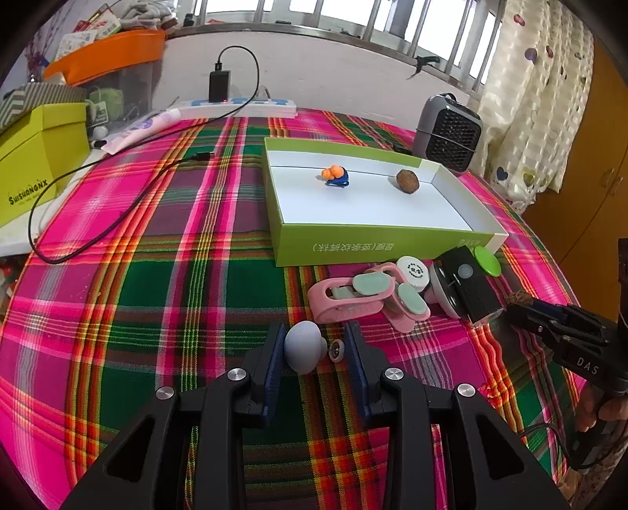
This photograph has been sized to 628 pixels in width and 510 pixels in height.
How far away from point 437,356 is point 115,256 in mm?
237

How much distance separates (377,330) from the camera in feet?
0.462

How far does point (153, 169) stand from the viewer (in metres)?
0.215

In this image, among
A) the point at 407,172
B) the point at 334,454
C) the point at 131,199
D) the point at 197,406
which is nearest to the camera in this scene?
the point at 197,406

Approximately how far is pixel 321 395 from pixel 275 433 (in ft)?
0.101

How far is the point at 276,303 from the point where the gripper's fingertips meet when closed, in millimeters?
28

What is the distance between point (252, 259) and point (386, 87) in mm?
641

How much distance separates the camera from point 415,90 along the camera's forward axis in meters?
0.510

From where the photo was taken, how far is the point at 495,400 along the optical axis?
11.4 centimetres

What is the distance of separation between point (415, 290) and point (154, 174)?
0.271 m

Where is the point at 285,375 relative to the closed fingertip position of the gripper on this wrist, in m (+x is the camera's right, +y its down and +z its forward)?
(-0.014, 0.021, -0.016)

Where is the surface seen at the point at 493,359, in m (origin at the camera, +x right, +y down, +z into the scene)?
(0.137, 0.071, 0.137)

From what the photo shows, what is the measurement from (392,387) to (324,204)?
17.6 cm

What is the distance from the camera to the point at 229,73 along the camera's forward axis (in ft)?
1.045

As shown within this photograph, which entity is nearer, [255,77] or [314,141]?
[314,141]

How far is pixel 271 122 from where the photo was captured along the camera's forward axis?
1.189ft

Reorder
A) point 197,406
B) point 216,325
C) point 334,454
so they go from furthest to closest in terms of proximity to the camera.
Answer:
point 216,325 > point 334,454 > point 197,406

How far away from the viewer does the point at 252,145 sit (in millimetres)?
281

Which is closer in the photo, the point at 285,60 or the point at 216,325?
the point at 216,325

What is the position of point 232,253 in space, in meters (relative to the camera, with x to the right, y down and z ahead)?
(-0.055, -0.009, 0.160)

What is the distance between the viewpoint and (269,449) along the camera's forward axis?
8.7 centimetres

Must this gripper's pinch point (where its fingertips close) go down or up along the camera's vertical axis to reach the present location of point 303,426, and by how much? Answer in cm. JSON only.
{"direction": "down", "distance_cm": 4.2}

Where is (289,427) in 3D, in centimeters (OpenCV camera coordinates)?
(-1.2, 7.7, 9.7)

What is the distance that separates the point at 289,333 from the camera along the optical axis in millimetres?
111

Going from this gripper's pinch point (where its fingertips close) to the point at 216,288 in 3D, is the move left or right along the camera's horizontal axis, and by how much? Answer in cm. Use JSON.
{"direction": "left", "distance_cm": 6.0}

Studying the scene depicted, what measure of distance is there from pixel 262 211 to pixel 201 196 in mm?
61
